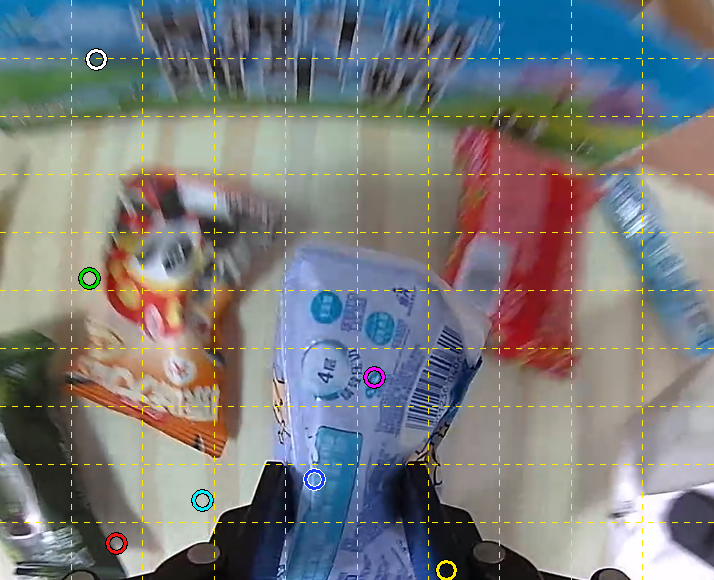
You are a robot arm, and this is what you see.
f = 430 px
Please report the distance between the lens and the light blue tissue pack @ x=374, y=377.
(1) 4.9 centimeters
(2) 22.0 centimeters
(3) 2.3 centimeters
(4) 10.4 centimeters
4
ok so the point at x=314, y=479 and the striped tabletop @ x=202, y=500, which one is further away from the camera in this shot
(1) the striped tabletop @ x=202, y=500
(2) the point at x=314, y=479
1
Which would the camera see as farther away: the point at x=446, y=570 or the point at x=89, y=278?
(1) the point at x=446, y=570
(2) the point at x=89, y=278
2
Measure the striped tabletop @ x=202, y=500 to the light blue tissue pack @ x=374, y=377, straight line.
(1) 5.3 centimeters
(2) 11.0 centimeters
2
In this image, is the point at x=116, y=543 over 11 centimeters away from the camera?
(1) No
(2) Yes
2
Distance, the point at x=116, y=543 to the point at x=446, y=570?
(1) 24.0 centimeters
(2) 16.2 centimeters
2
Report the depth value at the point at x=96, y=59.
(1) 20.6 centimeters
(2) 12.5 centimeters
2
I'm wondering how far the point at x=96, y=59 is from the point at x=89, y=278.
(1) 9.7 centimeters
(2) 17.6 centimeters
1
